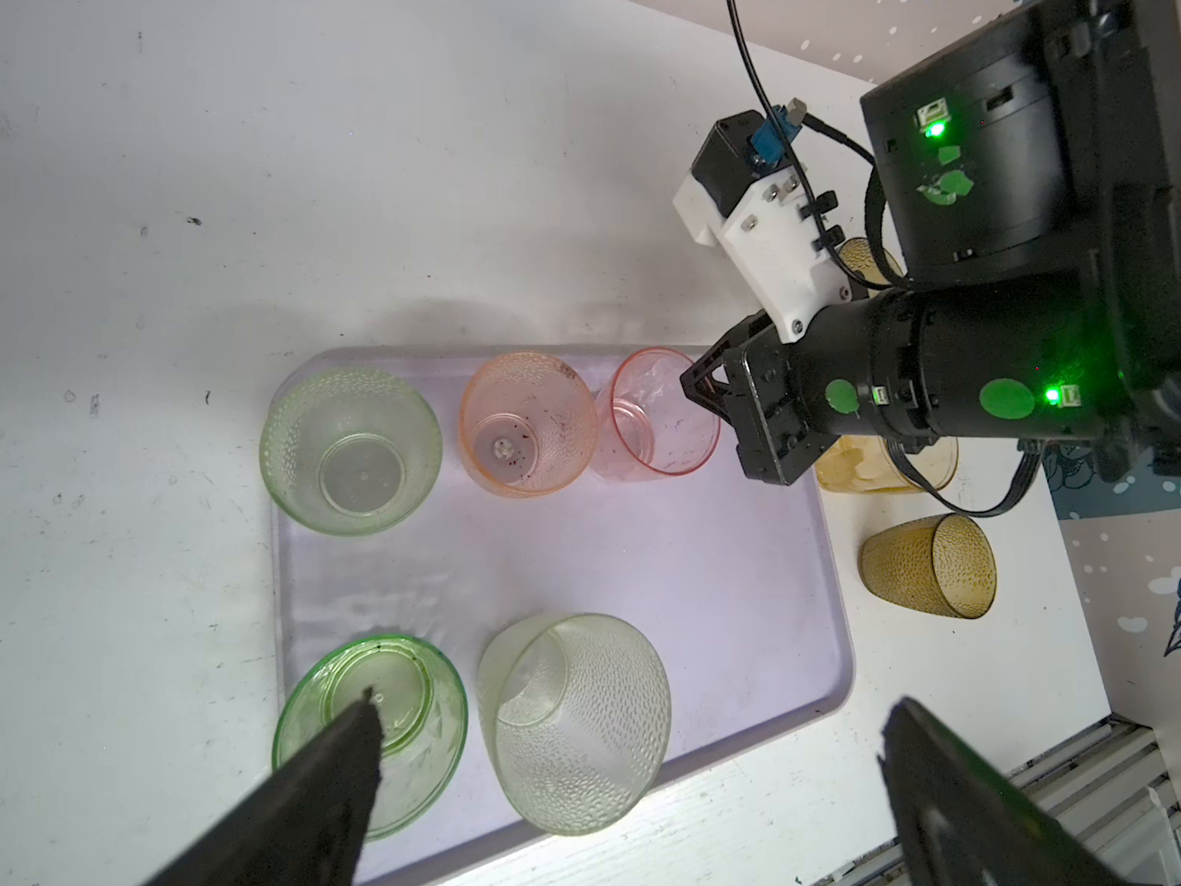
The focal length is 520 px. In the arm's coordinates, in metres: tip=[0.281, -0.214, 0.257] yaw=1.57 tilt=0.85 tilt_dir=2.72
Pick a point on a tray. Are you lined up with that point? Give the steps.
Tray: at (702, 557)
Where the gripper would land, going straight down: (450, 636)
Error right in the picture ≈ 0.175 m
Error up in the picture ≈ 0.045 m
Picture right, in the arm's axes = (cos(yaw), sin(yaw)) = (cos(1.57), sin(1.57)) = (0.001, 1.000)
Picture up, in the arm's axes = (-sin(yaw), cos(yaw)) = (-1.000, 0.001)
Move = error right * picture right + error up * picture up = 0.175 * (0.001, 1.000) + 0.045 * (-1.000, 0.001) = (-0.045, 0.175) m
Target = tip + move = (0.281, -0.214) + (-0.045, 0.175) = (0.236, -0.039) m
Distance to move = sqrt((-0.045)^2 + 0.175^2) = 0.181 m
Lined up (within 0.02 m)? 0.181 >= 0.02, so no
